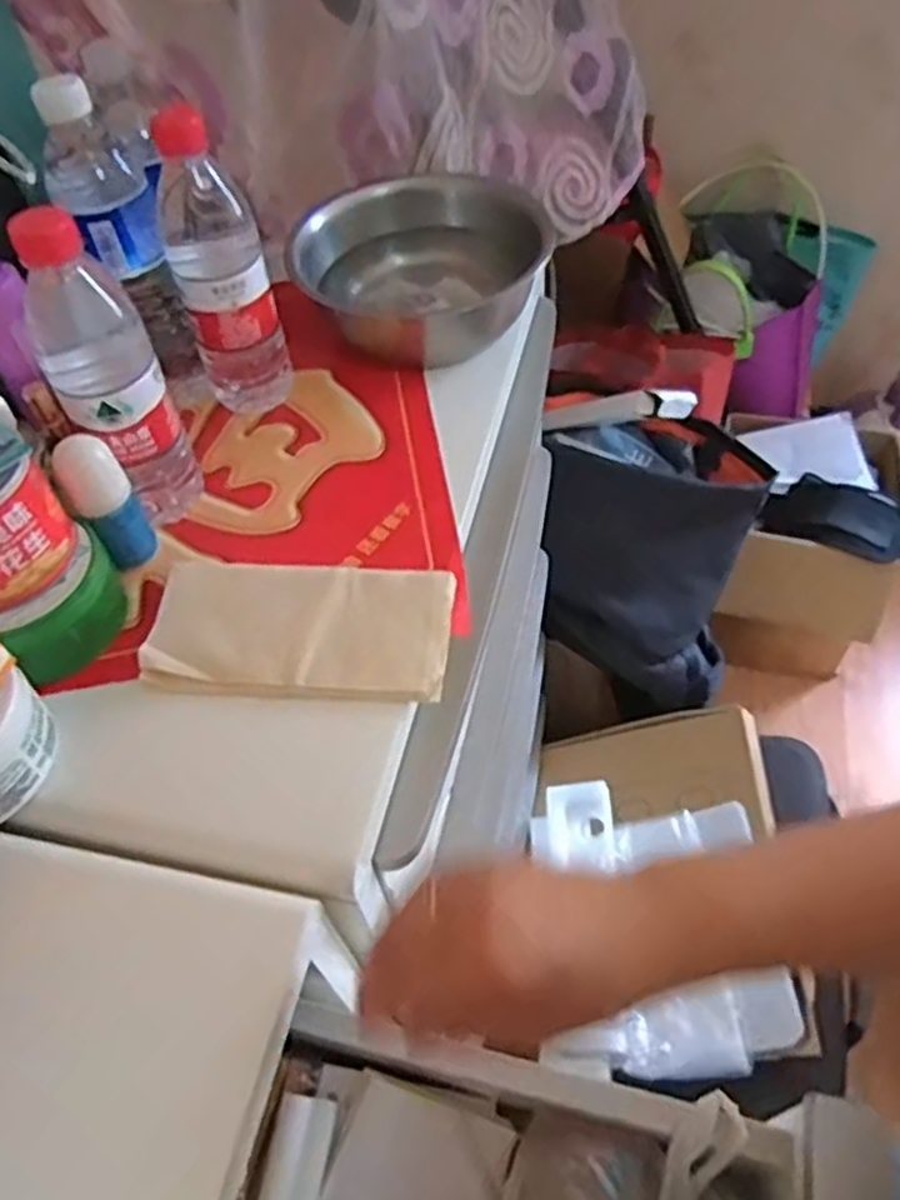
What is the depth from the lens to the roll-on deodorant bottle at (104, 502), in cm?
52.2
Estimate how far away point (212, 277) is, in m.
0.548
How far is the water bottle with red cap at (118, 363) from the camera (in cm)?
51.7
